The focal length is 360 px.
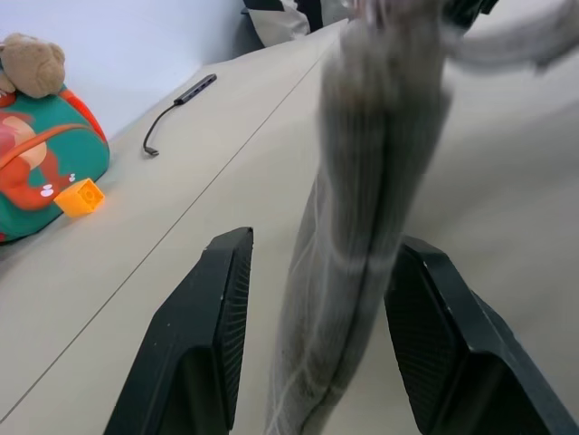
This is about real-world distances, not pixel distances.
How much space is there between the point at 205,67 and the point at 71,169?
502 mm

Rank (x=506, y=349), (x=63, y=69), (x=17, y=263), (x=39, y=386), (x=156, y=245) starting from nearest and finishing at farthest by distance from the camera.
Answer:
(x=506, y=349) < (x=39, y=386) < (x=156, y=245) < (x=17, y=263) < (x=63, y=69)

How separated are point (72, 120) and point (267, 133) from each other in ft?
0.998

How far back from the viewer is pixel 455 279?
7.0 cm

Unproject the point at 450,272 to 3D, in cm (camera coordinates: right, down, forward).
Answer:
(3.3, 1.1, 7.1)

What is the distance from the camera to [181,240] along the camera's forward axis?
0.291 meters

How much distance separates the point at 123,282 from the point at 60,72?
0.367 metres

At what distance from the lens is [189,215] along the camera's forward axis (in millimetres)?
317

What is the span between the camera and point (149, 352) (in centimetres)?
6.0

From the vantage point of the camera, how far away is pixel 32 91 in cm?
45.9

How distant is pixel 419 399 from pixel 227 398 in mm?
38

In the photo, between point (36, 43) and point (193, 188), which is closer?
point (193, 188)

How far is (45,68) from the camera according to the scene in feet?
1.511

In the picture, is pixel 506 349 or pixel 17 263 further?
pixel 17 263

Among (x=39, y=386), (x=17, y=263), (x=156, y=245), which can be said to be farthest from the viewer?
(x=17, y=263)

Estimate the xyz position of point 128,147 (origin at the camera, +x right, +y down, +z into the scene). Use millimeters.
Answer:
(-253, -116, 569)

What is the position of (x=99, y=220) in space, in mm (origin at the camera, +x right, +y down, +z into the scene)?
(-207, 1, 392)

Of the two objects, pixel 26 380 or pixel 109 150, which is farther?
pixel 109 150

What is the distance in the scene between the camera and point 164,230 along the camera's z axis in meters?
0.315

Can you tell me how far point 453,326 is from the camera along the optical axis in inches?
2.44

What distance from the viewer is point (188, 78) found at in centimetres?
81.2

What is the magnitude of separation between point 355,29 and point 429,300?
0.059 meters

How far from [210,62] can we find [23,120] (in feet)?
1.688
